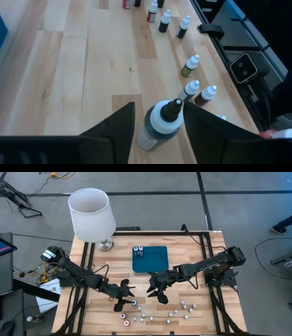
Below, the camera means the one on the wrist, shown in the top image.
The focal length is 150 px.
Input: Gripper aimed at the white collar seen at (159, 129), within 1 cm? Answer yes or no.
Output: no
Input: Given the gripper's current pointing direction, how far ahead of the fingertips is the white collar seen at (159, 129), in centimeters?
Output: roughly 0.9 cm
